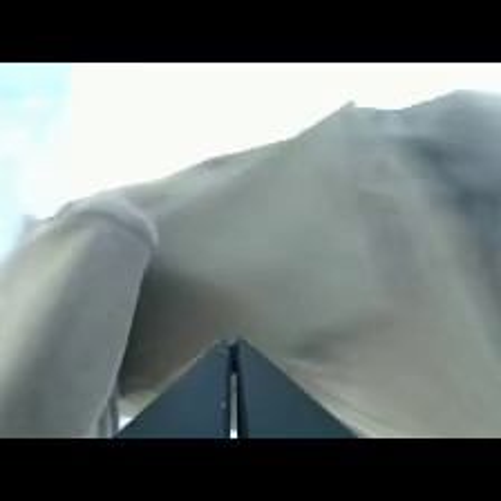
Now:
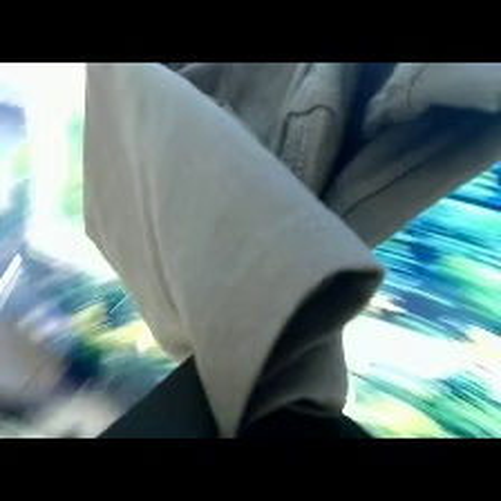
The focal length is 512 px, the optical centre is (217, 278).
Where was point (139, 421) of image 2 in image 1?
on the gripper
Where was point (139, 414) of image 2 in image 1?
on the gripper
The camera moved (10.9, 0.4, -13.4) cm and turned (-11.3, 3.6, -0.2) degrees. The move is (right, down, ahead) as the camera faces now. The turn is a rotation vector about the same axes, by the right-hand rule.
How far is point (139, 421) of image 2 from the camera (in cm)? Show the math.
Match in image 1: it moves with the camera, so can't triangulate
Depth by eye ≈ 12.8 cm
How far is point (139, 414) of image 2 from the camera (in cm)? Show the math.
Match in image 1: it moves with the camera, so can't triangulate
Depth by eye ≈ 13.0 cm
